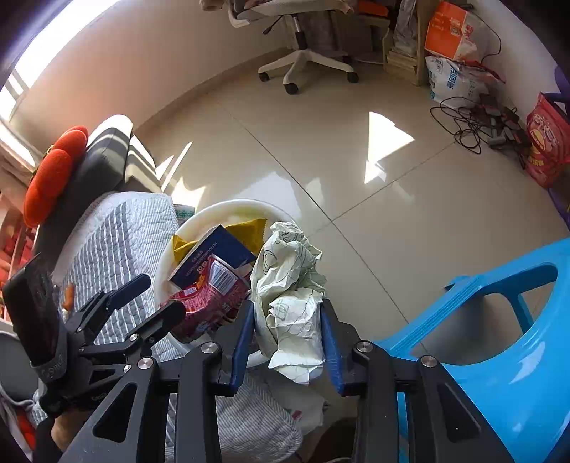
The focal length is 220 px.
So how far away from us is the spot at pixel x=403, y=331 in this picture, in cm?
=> Roughly 31.9 centimetres.
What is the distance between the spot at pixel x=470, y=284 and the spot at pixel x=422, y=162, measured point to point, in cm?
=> Straight line: 45.7 centimetres.
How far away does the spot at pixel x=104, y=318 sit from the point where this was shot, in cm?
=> About 16.0 centimetres from the camera.
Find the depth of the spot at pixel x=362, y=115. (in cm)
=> Maybe 70.5 centimetres.
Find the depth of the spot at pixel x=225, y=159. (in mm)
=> I'd estimate 774 millimetres.
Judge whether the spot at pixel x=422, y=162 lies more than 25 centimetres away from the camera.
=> yes
